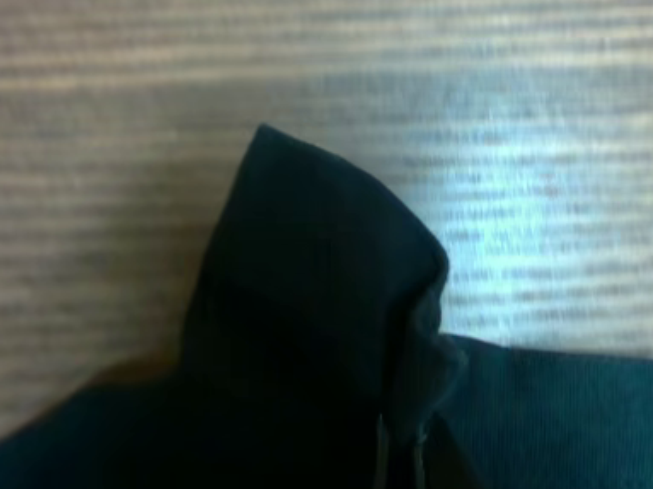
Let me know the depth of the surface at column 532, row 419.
9.8 centimetres from the camera.
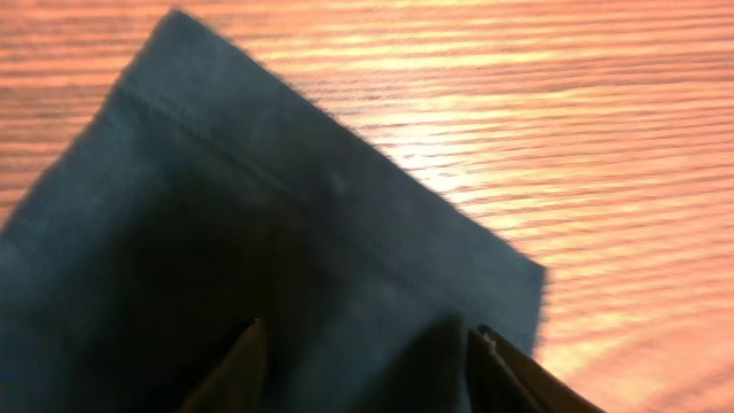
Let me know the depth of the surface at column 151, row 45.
10.5 centimetres from the camera.
